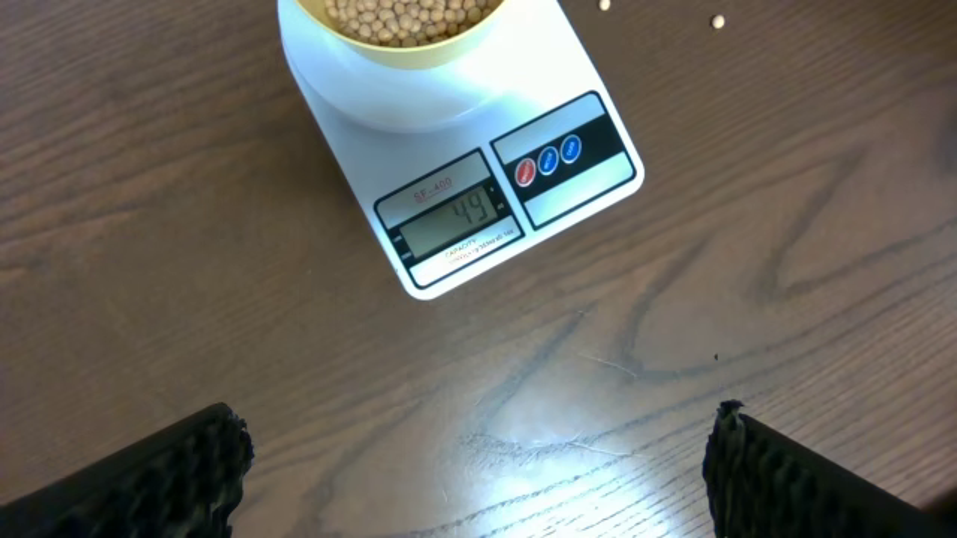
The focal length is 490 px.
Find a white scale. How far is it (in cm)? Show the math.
Location: (480, 142)
Opposite edges: (336, 159), (575, 35)
Size in the image = √((575 - 336)² + (159 - 35)²) = 269 px
True size ≈ 15.1 cm
Depth = focal length × true size / size in the image = 490 × 15.1 / 269 = 27.5 cm
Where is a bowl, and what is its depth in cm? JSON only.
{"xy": [423, 57], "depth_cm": 22.4}
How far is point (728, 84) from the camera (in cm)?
29.4
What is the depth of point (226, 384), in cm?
28.1
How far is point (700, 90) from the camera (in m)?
0.294
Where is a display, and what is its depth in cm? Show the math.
Location: (467, 214)
Opposite edges: (407, 243), (489, 202)
Size in the image = √((489 - 407)² + (243 - 202)²) = 92 px
True size ≈ 5.0 cm
Depth = focal length × true size / size in the image = 490 × 5.0 / 92 = 26.6 cm
